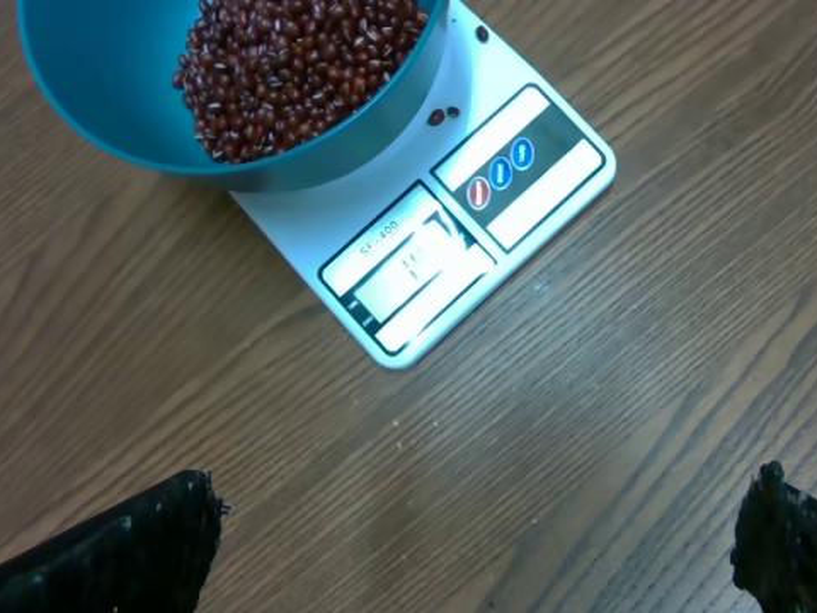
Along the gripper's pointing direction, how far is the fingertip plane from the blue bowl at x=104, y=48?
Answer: About 0.187 m
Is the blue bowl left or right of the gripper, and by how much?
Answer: Left by 0.163 m
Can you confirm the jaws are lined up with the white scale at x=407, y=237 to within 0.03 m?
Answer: No
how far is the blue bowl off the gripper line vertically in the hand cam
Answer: Up by 0.069 m
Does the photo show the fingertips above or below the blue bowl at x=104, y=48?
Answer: Below
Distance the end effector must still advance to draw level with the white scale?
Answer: About 0.182 m
